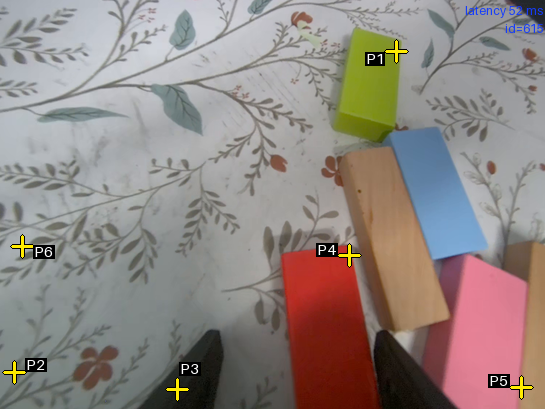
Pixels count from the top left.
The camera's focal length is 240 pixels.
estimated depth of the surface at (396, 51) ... 135 millimeters
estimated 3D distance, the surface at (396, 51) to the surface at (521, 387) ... 158 millimeters
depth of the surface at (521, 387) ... 84 millimeters
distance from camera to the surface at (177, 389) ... 68 millimeters
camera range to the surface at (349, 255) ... 98 millimeters
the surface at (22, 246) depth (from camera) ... 115 millimeters
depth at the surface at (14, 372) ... 100 millimeters
